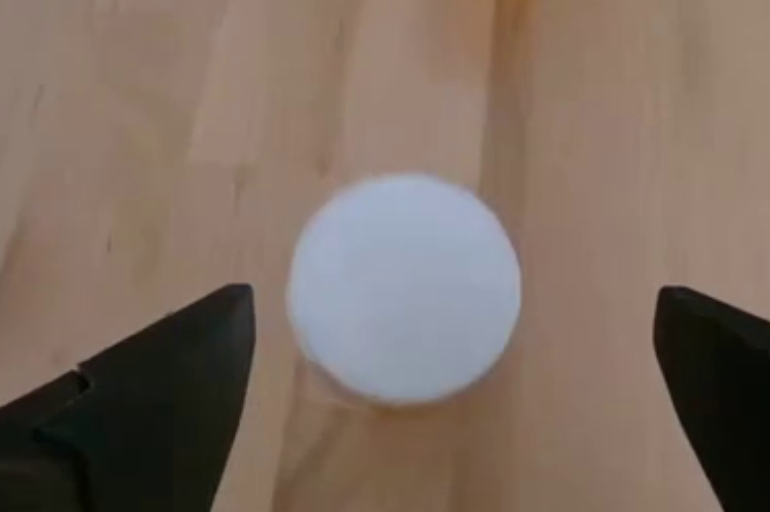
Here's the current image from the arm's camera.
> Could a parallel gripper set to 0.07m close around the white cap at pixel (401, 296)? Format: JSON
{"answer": true}
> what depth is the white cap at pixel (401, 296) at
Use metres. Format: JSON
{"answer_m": 0.121}
